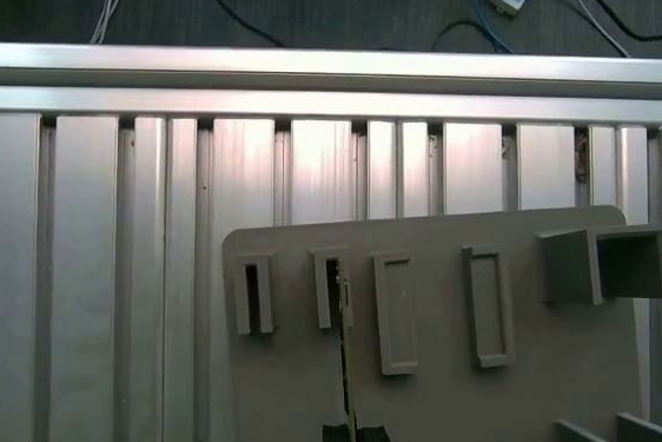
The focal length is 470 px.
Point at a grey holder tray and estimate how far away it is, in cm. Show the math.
Pixel: (491, 320)
Endpoints: (234, 388), (637, 362)
Apparent size = √((637 − 234)² + (388 − 362)²) = 404 px
Real size ≈ 20.5 cm
Depth = focal length × real size ÷ apparent size = 470 × 20.5 ÷ 404 = 23.8 cm
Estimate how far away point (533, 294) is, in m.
0.23
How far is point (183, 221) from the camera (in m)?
0.24
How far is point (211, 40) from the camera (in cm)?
108.7
